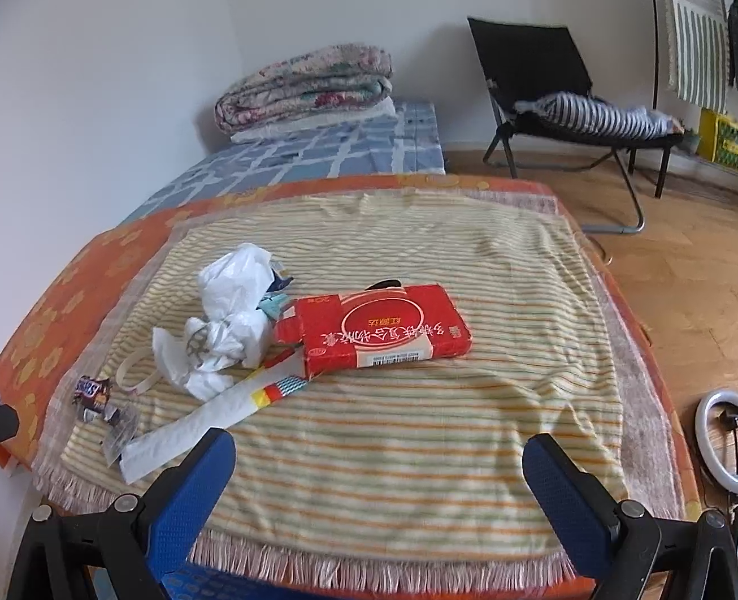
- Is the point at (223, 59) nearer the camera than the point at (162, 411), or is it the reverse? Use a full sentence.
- From the camera's viewpoint, the closer of the point at (223, 59) and the point at (162, 411) is the point at (162, 411).
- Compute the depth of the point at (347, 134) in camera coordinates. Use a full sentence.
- The distance from the camera to the point at (347, 134) is 108.0 cm.
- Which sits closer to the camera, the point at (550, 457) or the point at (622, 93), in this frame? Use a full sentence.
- Looking at the point at (550, 457) and the point at (622, 93), the camera sits closer to the point at (550, 457).
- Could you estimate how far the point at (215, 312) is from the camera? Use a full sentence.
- The distance between the lens and the point at (215, 312) is 25.8 cm.
